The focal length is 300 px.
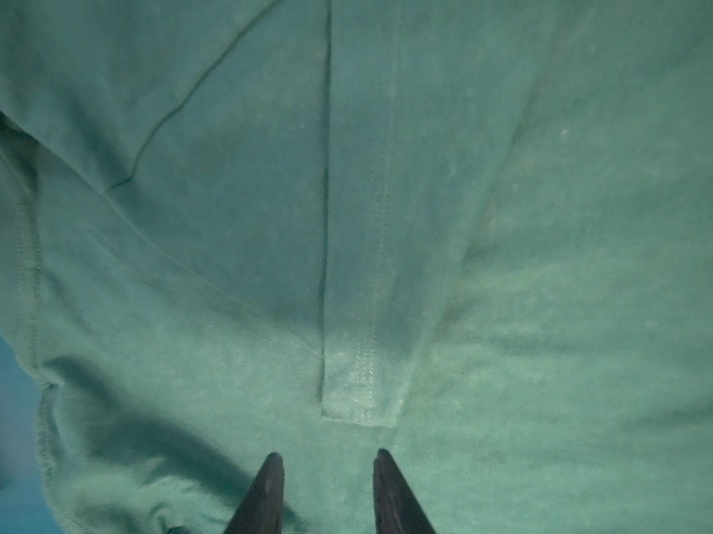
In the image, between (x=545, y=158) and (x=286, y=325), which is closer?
(x=545, y=158)

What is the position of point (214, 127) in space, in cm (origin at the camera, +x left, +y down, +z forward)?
(6.1, -5.5, 12.4)

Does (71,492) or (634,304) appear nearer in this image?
(634,304)

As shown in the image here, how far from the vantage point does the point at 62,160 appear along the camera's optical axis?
134 millimetres

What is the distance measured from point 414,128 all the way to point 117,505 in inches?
9.85

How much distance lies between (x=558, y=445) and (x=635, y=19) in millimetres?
149

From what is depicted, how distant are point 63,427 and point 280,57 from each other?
217mm

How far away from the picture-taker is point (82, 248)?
143mm

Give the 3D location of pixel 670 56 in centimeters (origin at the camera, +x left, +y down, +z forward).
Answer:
(-9.6, -6.0, 10.7)

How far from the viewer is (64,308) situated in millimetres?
153

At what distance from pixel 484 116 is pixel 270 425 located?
16.5 cm

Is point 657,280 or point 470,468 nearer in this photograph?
point 657,280

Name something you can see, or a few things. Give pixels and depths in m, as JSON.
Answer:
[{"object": "green shirt", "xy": [505, 232], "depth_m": 0.122}]

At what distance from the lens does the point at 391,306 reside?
0.435 feet

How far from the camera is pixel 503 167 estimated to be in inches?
4.61

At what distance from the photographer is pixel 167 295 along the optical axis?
144 mm

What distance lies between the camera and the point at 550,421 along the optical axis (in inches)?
5.39

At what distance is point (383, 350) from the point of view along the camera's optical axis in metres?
0.14
